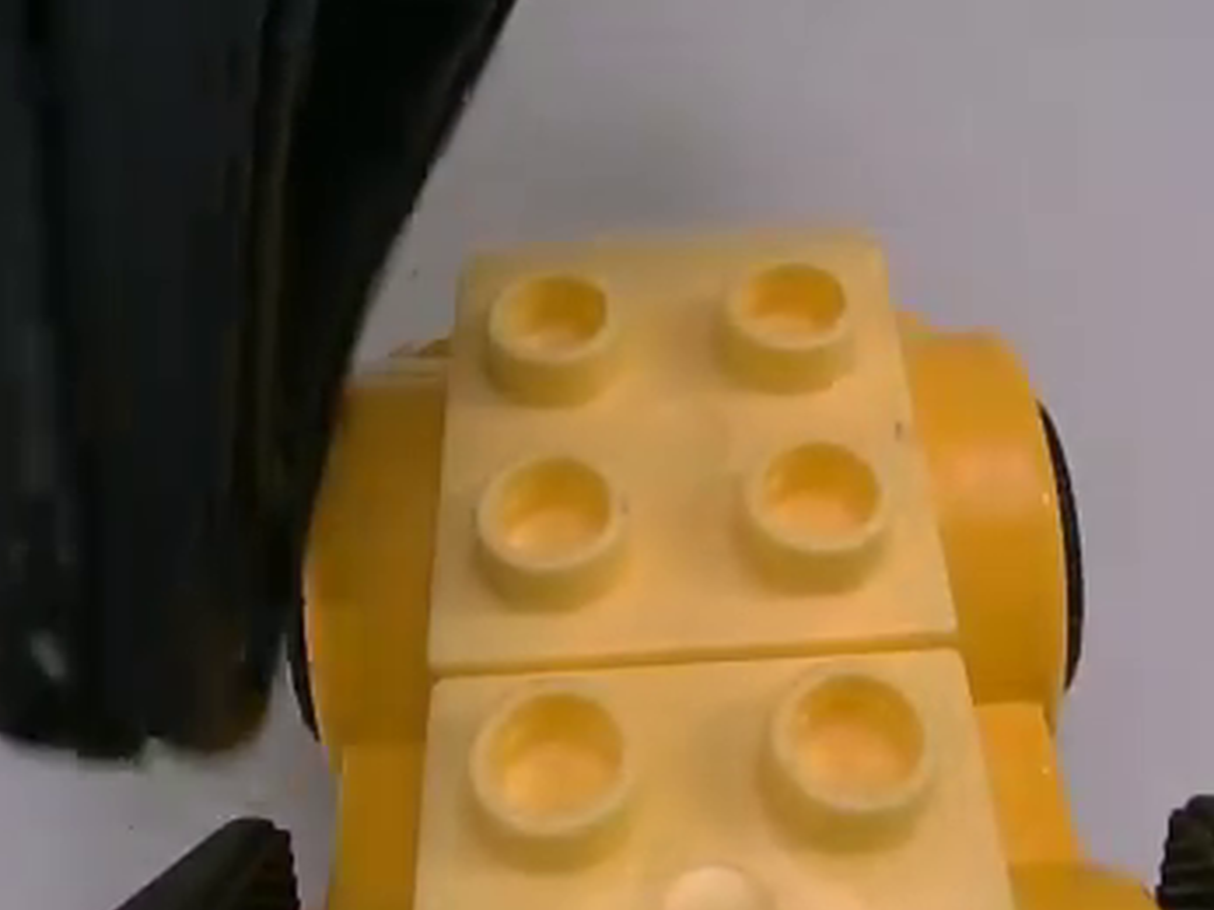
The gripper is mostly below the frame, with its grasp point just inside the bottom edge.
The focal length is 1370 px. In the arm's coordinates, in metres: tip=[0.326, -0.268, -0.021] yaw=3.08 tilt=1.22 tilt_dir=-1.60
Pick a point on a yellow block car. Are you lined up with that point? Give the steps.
Yellow block car: at (694, 453)
Spot straight below the gripper: (729, 890)
Error right in the image ≈ 0.001 m
Error up in the image ≈ 0.018 m
Image right, in the arm's axes = (cos(yaw), sin(yaw)) = (cos(3.08), sin(3.08)) = (-0.998, 0.062)
Image up, in the arm's axes = (-sin(yaw), cos(yaw)) = (-0.062, -0.998)
Move = error right * image right + error up * image up = 0.001 * (-0.998, 0.062) + 0.018 * (-0.062, -0.998) = (-0.002, -0.018) m
Goal = tip + move = (0.326, -0.268) + (-0.002, -0.018) = (0.324, -0.286) m
Length of the move = sqrt((-0.002)^2 + (-0.018)^2) = 0.018 m
Lined up (within 0.02 m)? 0.018 < 0.02, so yes
